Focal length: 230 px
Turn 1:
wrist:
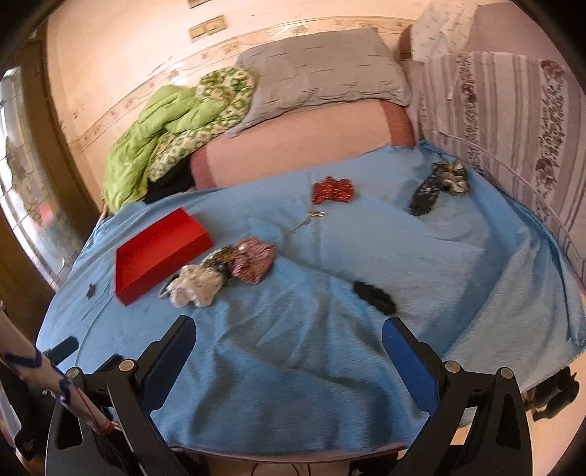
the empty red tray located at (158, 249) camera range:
496 mm.
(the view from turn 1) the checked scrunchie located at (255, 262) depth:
337 mm.
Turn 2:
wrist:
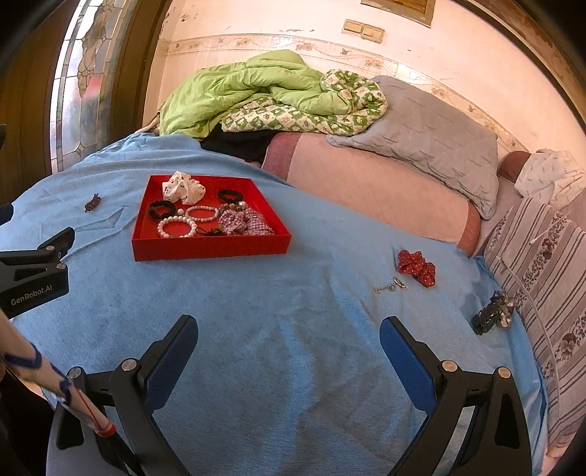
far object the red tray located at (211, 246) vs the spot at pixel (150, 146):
The spot at pixel (150, 146).
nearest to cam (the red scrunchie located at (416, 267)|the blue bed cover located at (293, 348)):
The blue bed cover.
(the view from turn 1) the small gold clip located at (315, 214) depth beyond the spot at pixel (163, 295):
85 mm.
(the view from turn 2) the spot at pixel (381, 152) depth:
606 mm.
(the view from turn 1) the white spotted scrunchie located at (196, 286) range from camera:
303 mm.
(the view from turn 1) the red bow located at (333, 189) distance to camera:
443 mm.
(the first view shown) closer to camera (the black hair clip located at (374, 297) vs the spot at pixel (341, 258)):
The black hair clip located at (374, 297).
